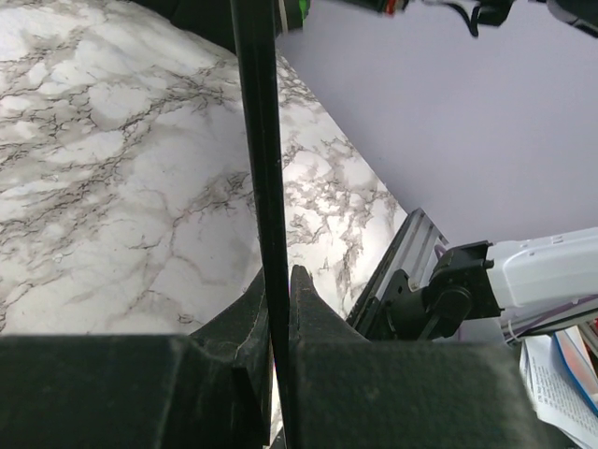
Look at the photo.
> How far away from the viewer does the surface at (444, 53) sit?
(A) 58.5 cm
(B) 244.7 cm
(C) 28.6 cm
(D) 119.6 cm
A
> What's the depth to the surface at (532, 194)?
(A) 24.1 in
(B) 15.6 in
A
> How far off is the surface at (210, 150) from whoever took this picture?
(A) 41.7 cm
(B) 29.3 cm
A
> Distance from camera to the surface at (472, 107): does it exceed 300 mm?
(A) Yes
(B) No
A
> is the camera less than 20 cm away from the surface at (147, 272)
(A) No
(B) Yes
A
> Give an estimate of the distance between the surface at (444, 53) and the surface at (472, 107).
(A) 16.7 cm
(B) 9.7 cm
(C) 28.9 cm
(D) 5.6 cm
B
